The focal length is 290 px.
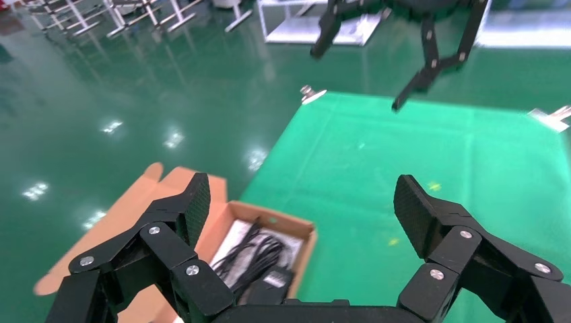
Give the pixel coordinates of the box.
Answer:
(304, 235)

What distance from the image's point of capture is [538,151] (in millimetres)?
599
